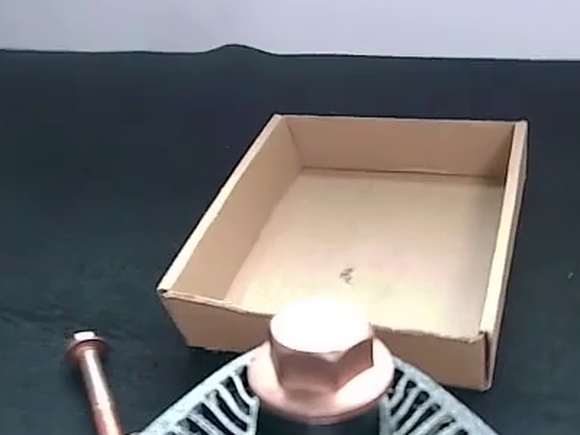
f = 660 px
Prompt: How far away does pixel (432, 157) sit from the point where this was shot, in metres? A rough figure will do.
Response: Roughly 0.40m from the viewpoint.

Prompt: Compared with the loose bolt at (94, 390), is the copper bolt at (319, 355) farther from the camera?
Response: No

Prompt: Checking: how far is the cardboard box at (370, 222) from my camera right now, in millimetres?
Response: I'd say 384mm.

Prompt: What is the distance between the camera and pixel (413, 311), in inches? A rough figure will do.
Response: Around 13in.

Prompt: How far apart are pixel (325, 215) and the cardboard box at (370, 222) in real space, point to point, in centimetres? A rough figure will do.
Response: About 3cm.

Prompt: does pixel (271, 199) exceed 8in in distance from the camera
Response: Yes

